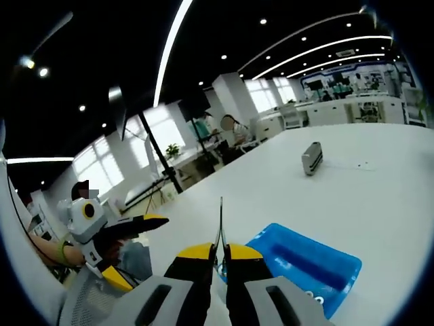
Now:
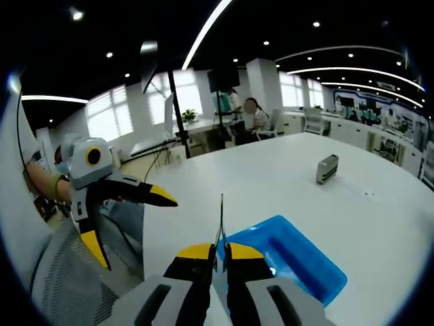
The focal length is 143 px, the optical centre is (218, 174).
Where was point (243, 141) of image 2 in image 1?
[229, 160]
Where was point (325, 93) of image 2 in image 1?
[294, 85]
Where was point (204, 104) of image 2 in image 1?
[184, 135]
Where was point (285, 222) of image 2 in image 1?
[281, 228]
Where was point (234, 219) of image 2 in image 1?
[233, 238]
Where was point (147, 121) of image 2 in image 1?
[134, 166]
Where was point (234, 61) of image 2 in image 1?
[199, 84]
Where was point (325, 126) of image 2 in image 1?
[303, 117]
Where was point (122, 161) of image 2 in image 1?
[121, 211]
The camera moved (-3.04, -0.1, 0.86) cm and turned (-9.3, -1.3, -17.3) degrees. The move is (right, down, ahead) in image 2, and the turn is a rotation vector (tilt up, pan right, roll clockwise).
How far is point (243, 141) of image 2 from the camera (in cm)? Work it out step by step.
Match in image 1: (229, 160)
Lens distortion: small
Without the rotation = (229, 160) rotated by (9.3, 1.3, 17.3) degrees = (240, 141)
Shift in x = 240 − 243 = -3 px, too small to triangulate
Estimated depth ≈ 224.3 cm
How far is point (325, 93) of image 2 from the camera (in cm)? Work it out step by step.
Match in image 1: (294, 85)
Lens distortion: too large to triangulate
Estimated depth ≈ 470.9 cm
